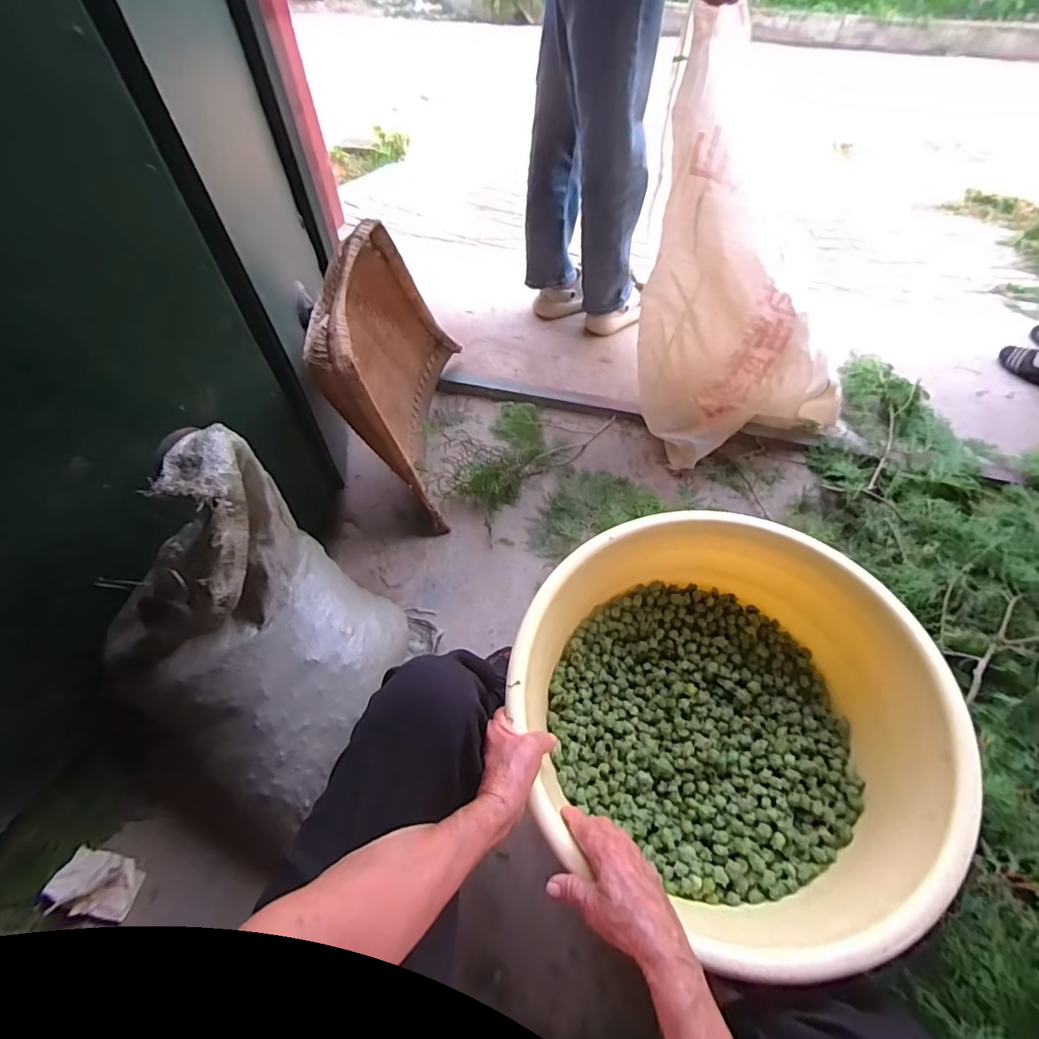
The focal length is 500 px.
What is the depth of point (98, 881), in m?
0.729
